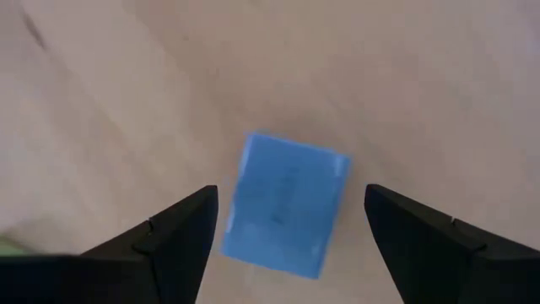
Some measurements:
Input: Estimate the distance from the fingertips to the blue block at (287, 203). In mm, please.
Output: 4
